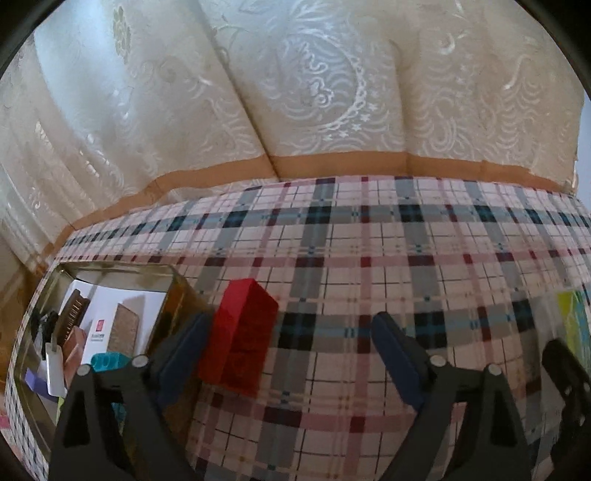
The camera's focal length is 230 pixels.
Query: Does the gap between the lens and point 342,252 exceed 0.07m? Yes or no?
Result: Yes
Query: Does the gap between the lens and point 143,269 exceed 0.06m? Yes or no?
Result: Yes
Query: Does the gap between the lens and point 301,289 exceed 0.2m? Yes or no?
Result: No
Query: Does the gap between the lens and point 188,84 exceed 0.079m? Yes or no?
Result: Yes
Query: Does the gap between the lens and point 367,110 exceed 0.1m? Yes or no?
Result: Yes
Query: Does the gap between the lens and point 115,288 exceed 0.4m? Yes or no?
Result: No
